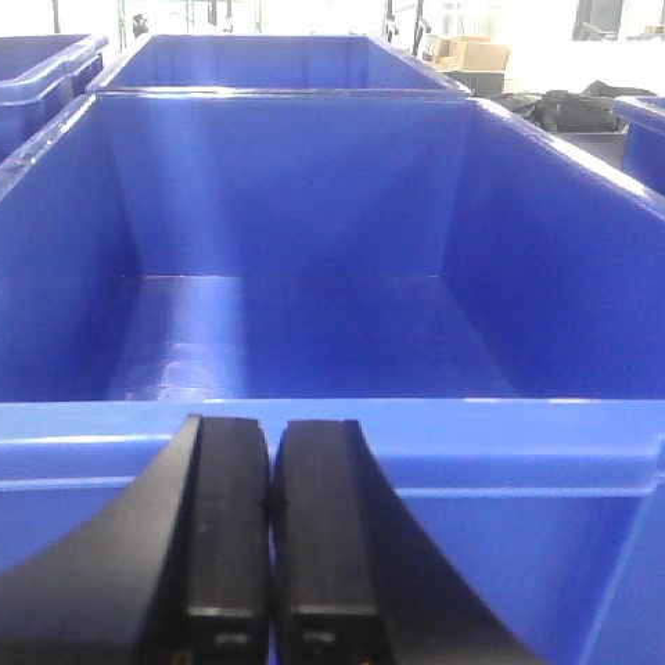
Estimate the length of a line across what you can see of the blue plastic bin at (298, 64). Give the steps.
Physical span ≈ 33.4 cm
Edges: (117, 62), (430, 66)
Span in pixels = √((430 - 117)² + (66 - 62)²) = 313 px
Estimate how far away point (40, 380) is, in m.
0.377
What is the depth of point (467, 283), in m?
0.570
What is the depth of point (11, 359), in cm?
33.4
